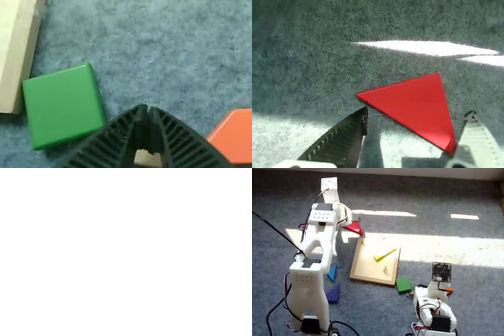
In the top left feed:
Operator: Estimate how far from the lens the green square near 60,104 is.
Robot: 5.4 in
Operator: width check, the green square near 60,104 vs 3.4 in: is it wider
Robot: nope
